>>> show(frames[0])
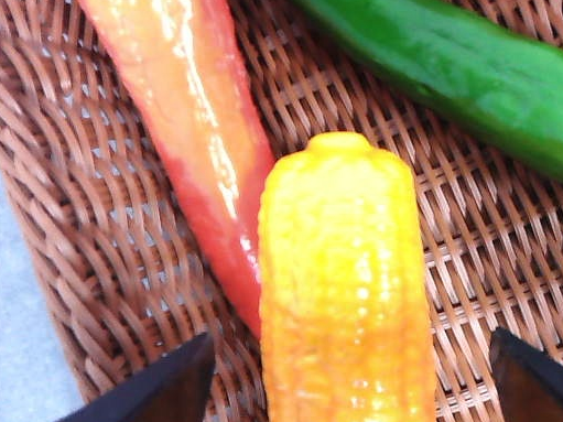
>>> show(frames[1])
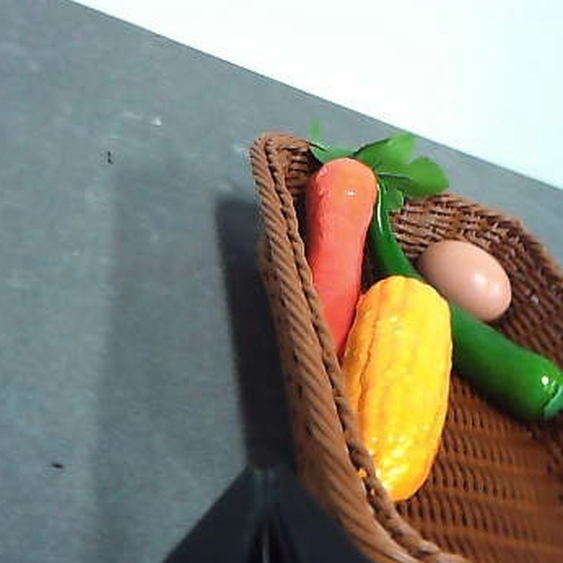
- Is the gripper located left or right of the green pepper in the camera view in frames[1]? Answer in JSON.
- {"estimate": "left"}
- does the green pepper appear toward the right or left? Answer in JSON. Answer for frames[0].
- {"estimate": "right"}
